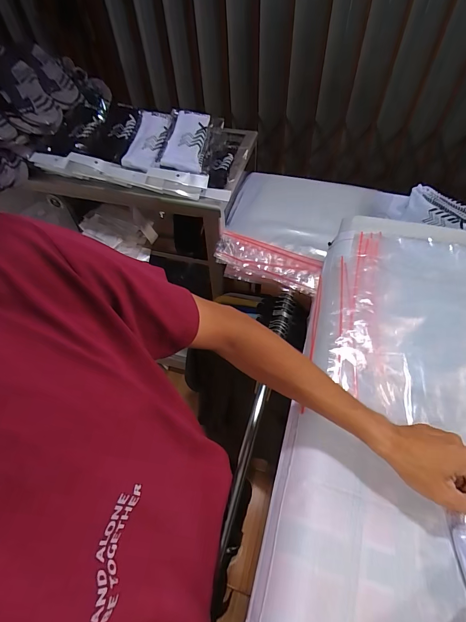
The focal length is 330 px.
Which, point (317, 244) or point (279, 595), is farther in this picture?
point (317, 244)

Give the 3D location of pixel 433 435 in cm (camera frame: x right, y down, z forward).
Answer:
(24.9, 15.5, 40.5)

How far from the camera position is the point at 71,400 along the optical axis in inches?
8.16

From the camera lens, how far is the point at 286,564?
37.9 cm

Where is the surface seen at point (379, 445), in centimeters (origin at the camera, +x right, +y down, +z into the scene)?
(17.7, 16.2, 39.3)

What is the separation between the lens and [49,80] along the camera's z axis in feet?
2.746

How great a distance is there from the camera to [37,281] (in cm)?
21.8

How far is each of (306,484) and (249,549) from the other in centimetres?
106.8

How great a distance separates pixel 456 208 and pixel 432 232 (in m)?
0.155

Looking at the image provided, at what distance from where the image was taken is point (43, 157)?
2.612ft

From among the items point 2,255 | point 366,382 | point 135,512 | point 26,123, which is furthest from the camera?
point 26,123

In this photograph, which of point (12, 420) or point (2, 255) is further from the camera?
point (2, 255)

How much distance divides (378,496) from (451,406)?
7.15 inches

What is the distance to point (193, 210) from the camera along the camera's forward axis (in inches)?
30.64

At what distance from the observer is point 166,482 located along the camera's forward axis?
11.57 inches

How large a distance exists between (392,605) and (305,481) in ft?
0.480

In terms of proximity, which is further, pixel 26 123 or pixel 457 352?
pixel 26 123

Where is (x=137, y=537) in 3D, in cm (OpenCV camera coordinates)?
(-7.3, 17.2, 24.8)

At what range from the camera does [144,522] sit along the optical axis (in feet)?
0.847

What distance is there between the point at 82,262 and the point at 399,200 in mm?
885

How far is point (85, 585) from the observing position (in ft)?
0.640

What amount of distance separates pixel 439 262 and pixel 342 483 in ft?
1.494

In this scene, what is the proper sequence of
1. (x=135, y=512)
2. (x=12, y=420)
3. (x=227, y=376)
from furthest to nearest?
(x=227, y=376) > (x=135, y=512) > (x=12, y=420)
